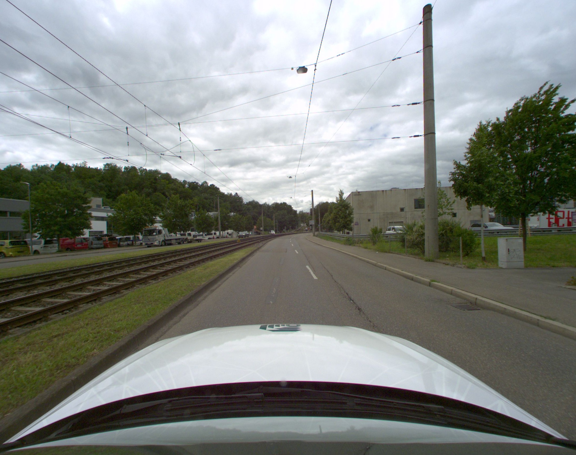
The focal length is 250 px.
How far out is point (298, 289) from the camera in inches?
263

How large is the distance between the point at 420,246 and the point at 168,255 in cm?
1682

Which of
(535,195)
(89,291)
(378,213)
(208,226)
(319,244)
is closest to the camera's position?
(89,291)

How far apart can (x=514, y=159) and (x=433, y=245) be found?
6438 millimetres

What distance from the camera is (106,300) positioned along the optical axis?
201 inches

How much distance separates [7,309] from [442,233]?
17.0 metres

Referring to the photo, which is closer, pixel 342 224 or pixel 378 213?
pixel 342 224

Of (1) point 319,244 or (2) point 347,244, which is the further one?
(1) point 319,244

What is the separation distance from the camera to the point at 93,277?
907 centimetres

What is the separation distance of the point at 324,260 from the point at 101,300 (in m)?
9.26

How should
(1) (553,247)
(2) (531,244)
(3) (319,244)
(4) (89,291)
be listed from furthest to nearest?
(3) (319,244)
(2) (531,244)
(1) (553,247)
(4) (89,291)

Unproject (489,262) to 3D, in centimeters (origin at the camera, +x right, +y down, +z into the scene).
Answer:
(817, 140, 1055)

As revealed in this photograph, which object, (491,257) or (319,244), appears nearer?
(491,257)

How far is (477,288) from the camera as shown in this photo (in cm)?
605

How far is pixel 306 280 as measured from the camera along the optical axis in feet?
25.4

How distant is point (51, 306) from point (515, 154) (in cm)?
2286

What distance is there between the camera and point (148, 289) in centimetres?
601

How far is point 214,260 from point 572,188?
61.3 ft

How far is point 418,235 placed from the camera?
14.0 meters

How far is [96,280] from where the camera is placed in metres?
7.62

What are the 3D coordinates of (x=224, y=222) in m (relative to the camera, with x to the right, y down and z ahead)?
(-17.94, -1.33, 69.33)

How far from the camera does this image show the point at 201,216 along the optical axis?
5786cm

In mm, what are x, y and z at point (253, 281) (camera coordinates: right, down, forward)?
(-1085, 1647, 7635)
